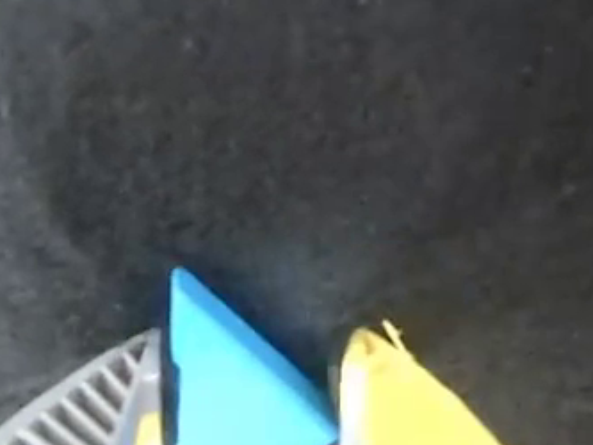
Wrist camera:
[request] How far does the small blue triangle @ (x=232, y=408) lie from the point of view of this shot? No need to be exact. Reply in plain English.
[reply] It's roughly 97 mm from the lens.
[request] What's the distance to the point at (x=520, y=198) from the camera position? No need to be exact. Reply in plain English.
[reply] The point at (x=520, y=198) sits about 94 mm away.
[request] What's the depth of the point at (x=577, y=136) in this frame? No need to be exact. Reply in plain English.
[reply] I'd say 92 mm.
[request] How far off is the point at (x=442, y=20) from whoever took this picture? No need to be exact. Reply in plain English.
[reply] I'd say 85 mm.
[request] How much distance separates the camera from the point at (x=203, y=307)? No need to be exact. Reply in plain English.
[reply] Around 94 mm.
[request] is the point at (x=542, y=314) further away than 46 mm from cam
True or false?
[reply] true
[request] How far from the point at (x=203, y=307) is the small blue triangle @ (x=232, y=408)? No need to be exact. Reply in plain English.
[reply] approx 13 mm
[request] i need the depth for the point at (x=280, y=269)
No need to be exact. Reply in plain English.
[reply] About 95 mm from the camera.
